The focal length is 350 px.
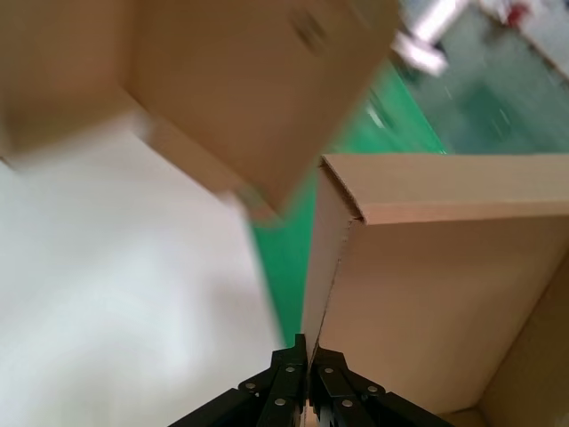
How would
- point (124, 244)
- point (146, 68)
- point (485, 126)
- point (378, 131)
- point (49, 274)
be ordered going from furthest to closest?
point (485, 126)
point (378, 131)
point (146, 68)
point (124, 244)
point (49, 274)

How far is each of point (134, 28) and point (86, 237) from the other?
0.227m

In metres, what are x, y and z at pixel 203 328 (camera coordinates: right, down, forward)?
(-0.079, 0.108, 0.332)

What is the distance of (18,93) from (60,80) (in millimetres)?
42

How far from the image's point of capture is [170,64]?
38.0cm

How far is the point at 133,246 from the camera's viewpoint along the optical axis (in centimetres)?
34.3

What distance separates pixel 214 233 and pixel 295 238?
0.111 meters

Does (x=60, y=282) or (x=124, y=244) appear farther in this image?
(x=124, y=244)

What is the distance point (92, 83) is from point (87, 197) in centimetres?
13.4

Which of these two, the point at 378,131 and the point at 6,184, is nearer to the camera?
the point at 6,184

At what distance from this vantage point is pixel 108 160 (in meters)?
0.383

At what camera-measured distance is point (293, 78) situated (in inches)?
13.07

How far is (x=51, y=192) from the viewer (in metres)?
0.332

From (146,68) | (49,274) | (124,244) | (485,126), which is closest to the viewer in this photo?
(49,274)

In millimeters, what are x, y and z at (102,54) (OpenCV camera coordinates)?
(-195, -171, 367)

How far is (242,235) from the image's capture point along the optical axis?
0.418m

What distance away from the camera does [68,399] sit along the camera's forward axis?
0.832ft

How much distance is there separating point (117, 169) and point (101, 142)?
40 mm

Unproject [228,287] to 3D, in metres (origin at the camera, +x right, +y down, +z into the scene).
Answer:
(-0.062, 0.076, 0.369)

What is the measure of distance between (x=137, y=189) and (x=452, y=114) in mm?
3276

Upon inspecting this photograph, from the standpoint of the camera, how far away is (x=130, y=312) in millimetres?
308

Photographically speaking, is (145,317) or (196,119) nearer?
(145,317)

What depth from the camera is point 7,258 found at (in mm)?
284
